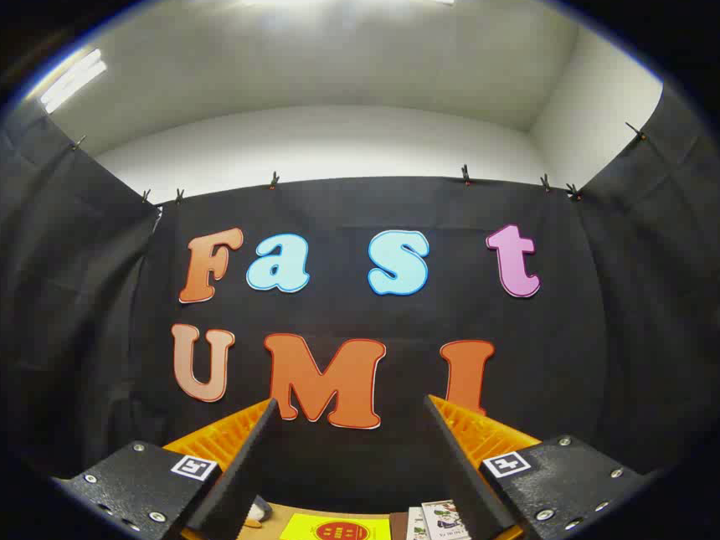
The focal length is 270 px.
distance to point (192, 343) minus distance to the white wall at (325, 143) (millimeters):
-981
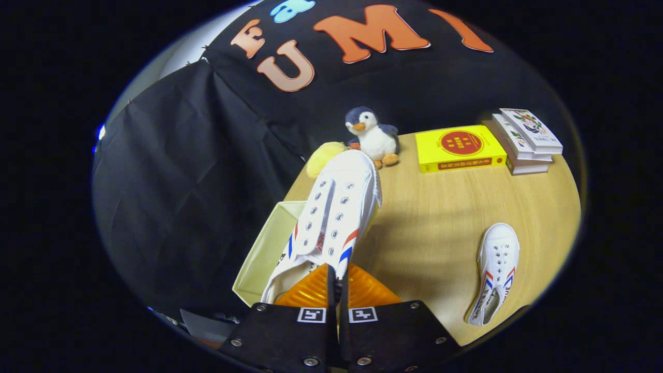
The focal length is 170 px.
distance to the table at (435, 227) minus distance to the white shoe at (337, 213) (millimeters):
170
